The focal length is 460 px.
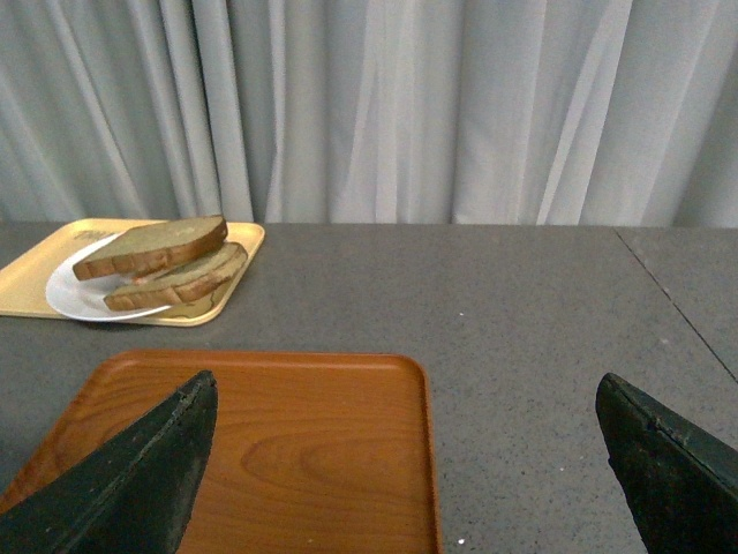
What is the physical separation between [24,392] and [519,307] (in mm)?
500

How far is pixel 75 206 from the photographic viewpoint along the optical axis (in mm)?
714

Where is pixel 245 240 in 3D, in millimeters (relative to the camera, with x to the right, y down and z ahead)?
(-175, -59, 645)

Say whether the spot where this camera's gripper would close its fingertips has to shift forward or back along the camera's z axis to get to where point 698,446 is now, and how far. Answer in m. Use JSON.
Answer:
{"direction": "back", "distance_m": 0.026}

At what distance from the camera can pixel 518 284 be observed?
55.0cm

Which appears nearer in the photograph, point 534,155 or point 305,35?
point 305,35

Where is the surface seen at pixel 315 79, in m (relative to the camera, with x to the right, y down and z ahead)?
(-0.069, -0.261, 0.588)

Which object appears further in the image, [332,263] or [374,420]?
[332,263]

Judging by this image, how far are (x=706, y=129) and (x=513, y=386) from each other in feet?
1.550

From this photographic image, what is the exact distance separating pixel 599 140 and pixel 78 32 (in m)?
0.662

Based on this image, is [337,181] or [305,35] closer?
[305,35]

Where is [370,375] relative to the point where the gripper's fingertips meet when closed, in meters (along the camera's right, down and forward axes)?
(-0.007, 0.064, 0.327)

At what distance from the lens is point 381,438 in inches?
14.48

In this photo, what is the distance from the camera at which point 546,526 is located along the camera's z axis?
12.20 inches

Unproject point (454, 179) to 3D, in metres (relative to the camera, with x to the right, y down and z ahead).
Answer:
(0.121, -0.146, 0.651)

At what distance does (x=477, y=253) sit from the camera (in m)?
0.611

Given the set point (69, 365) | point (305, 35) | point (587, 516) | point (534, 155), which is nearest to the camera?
point (587, 516)

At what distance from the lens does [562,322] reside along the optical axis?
489 mm

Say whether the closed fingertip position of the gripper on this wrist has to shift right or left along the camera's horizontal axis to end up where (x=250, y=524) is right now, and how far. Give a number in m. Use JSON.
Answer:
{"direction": "left", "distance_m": 0.089}

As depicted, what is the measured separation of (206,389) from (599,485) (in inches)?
13.39

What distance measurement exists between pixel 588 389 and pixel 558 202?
0.320 meters

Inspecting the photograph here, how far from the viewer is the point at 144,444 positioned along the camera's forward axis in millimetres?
74

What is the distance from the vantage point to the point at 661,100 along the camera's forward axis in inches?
21.55

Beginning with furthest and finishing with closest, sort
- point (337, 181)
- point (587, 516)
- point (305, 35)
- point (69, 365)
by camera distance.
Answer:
1. point (337, 181)
2. point (305, 35)
3. point (69, 365)
4. point (587, 516)

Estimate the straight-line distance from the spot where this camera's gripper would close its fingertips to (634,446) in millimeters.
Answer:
45

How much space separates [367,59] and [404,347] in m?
0.341

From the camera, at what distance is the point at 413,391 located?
40.9 cm
